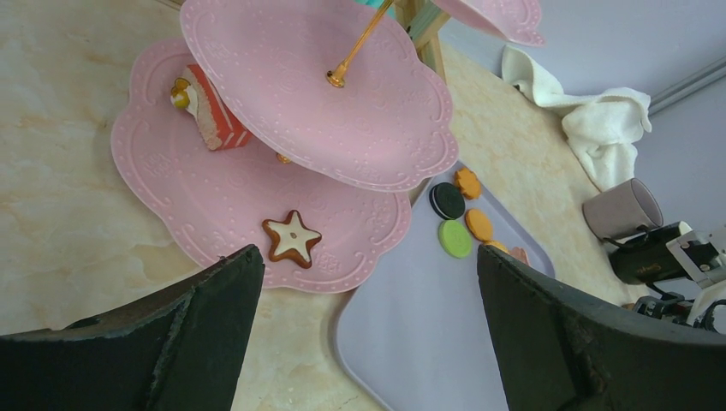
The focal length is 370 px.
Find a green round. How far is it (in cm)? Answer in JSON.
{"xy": [455, 237], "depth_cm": 41.2}
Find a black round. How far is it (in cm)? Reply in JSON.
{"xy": [444, 194], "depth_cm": 43.0}
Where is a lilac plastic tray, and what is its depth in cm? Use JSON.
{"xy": [414, 350], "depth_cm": 32.7}
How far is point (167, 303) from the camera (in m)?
0.087
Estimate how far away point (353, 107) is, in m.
0.258
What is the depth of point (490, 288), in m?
0.132
